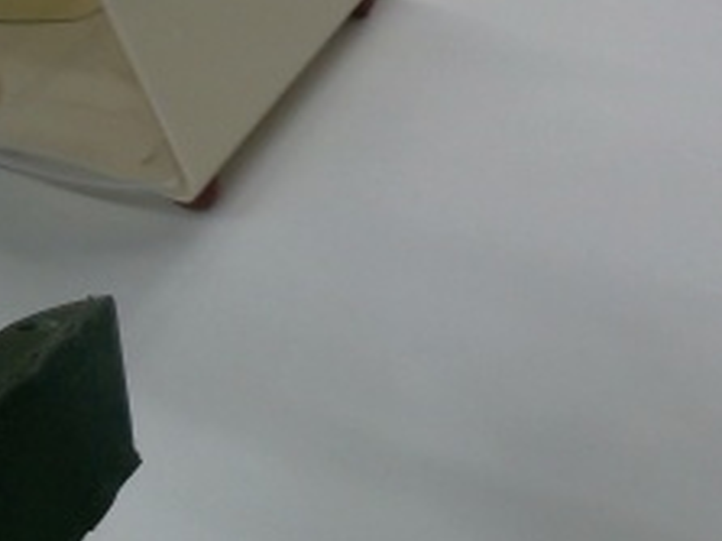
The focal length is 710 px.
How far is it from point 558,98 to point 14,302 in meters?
0.198

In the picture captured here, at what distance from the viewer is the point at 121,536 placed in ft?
0.579

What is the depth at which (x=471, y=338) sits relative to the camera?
19.4 centimetres

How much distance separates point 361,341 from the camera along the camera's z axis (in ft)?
0.657

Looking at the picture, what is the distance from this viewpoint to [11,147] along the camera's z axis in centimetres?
25.8

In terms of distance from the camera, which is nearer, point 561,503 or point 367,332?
point 561,503

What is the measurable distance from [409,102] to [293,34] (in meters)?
0.049

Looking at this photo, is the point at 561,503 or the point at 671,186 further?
the point at 671,186

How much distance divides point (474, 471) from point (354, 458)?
1.20 inches

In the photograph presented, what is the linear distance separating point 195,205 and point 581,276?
132 mm

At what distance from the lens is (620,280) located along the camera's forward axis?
197 mm

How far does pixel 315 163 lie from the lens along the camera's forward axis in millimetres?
252

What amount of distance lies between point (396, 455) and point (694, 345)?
0.084 metres

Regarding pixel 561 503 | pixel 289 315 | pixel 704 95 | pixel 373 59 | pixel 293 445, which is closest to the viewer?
pixel 561 503

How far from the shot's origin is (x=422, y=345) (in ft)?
0.643

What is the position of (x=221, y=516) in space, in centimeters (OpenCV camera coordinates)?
(-3.4, 6.0, 17.5)

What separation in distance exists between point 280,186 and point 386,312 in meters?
0.069

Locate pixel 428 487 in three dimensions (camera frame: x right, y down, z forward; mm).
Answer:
(17, 53, 170)

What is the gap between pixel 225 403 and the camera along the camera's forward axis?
19.6 cm

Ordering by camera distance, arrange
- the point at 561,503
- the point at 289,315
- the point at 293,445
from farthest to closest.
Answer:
the point at 289,315 > the point at 293,445 > the point at 561,503

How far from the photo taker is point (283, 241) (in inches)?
9.09

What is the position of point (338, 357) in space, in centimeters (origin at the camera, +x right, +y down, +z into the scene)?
(-0.6, 2.5, 19.8)

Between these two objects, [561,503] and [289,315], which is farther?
[289,315]
